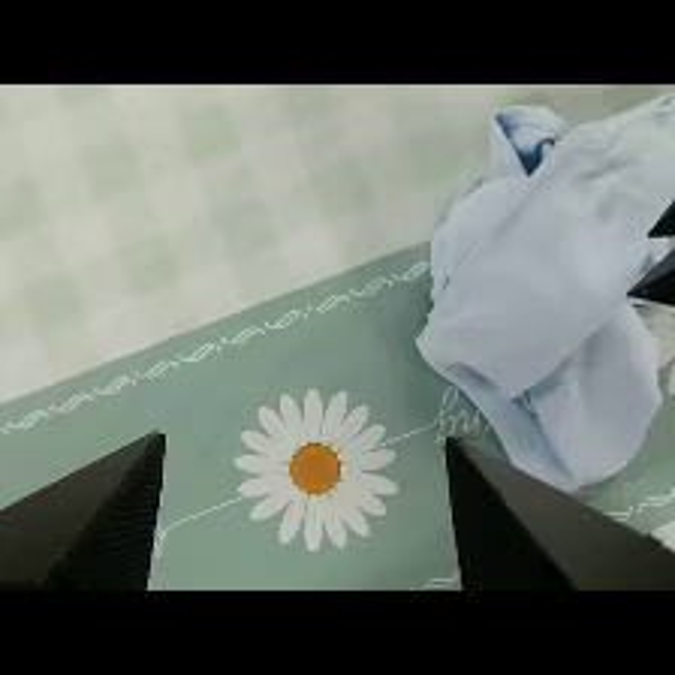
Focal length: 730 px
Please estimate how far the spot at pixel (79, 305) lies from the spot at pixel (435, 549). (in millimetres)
It's about 320 mm.

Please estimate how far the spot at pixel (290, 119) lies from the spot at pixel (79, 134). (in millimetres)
It's about 160 mm.

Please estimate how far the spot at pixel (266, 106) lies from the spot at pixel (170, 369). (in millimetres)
It's about 212 mm.

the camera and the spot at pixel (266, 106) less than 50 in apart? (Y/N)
Y

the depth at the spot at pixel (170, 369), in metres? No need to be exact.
The depth is 0.54 m.

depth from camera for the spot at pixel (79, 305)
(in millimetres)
Looks like 541 mm.

